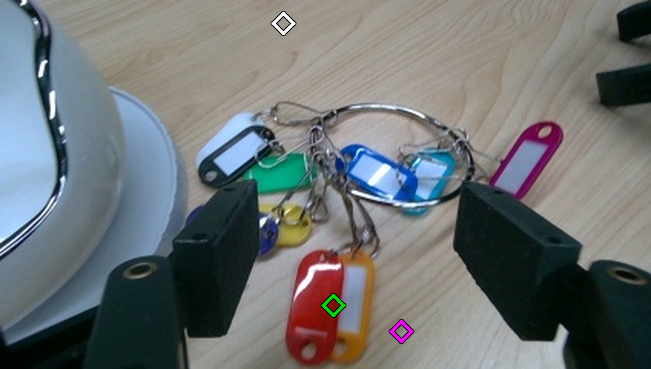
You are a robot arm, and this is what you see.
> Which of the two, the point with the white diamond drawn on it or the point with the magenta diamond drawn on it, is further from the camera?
the point with the white diamond drawn on it
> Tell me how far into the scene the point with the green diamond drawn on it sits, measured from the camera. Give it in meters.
0.143 m
